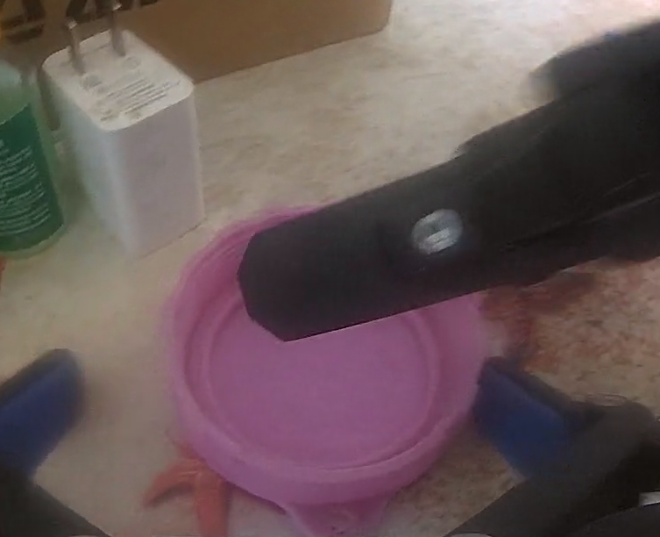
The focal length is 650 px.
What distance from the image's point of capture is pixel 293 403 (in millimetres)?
148

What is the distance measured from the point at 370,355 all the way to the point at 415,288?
2.56 inches

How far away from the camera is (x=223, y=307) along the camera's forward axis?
0.157 metres

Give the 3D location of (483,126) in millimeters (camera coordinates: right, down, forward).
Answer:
(54, -49, 222)

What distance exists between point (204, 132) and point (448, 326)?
105 mm

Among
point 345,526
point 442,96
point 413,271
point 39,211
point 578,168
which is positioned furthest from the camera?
point 442,96

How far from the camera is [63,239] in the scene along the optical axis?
17.7 cm

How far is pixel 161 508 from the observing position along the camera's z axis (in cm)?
13.4

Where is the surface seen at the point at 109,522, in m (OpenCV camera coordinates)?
(-0.047, 0.056, 0.130)

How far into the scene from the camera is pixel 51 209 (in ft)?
0.548

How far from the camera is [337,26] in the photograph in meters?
0.239

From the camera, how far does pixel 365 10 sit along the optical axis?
24.0 cm

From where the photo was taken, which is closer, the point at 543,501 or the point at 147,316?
the point at 543,501

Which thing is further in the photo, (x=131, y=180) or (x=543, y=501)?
(x=131, y=180)

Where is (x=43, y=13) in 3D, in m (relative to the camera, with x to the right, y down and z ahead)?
(-0.083, -0.074, 0.169)

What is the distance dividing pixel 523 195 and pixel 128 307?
0.120m

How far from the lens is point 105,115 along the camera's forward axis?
0.144 m

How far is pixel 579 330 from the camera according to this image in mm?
171

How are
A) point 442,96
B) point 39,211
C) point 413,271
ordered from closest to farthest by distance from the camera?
point 413,271, point 39,211, point 442,96

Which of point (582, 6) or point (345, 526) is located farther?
point (582, 6)

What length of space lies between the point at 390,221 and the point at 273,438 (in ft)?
0.234

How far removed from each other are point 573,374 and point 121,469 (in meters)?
0.114

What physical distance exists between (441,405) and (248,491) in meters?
0.047
